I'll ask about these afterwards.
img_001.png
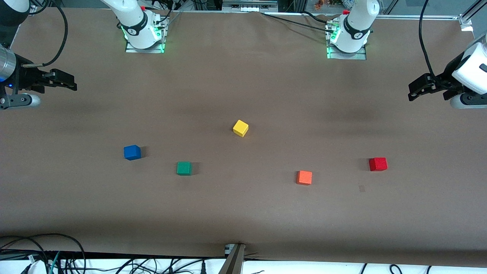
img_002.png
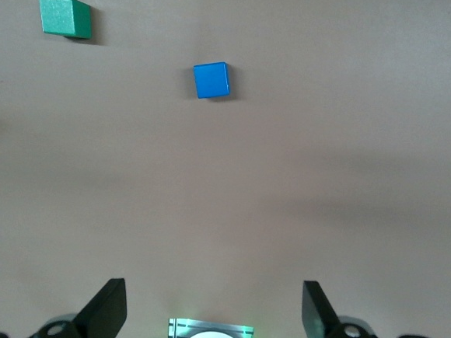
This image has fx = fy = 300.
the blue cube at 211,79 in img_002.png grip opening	2 inches
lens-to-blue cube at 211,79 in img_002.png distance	18 inches
